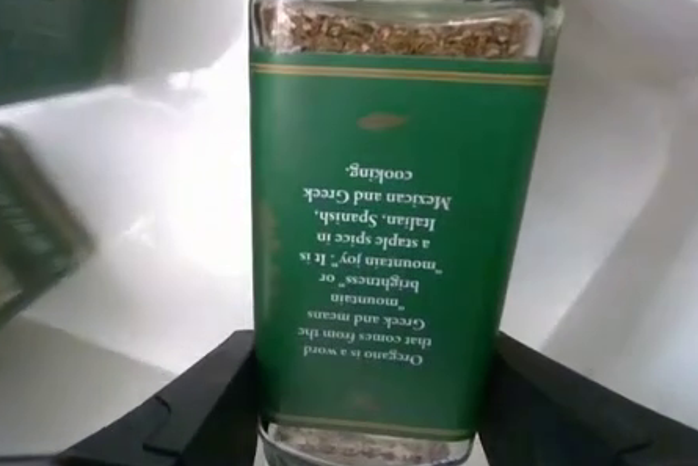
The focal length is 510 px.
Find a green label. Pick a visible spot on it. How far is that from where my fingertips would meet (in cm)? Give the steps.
Where the fingertips would meet: pixel (357, 356), depth ≈ 11.0 cm
Green label: pixel (394, 137), depth ≈ 6.8 cm
Forward = object depth − fingertip depth = 6.8 − 11.0 = -4.2 cm
Right of the fingertips ≈ 0.1 cm
Down from the fingertips ≈ -3.7 cm
Straight-line distance = √(forward² + right² + down²) = √((-4.2)² + 0.1² + (-3.7)²) = 5.6 cm
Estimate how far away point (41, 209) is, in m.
0.122
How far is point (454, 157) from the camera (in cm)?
6.9
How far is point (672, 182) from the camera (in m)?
0.120
